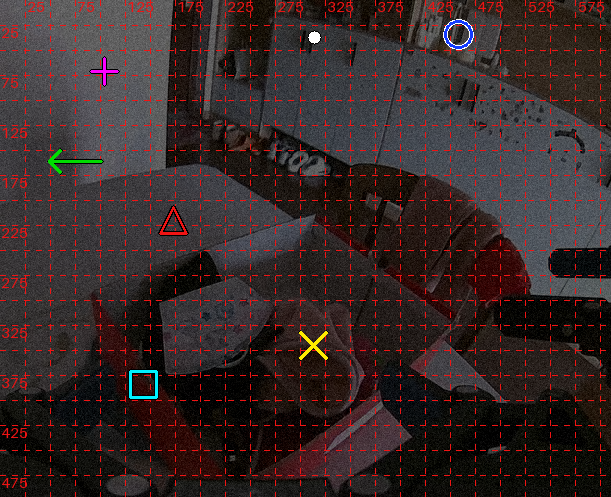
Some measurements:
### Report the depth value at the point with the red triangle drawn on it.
62.0 centimetres

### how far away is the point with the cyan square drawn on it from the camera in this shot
27.6 centimetres

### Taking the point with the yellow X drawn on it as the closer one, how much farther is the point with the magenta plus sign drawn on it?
88.8 centimetres

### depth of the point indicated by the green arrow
117.7 centimetres

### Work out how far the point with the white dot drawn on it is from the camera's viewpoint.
229.5 centimetres

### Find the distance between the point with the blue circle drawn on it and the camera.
193.8 centimetres

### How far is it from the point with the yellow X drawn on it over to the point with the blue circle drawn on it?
224.2 centimetres

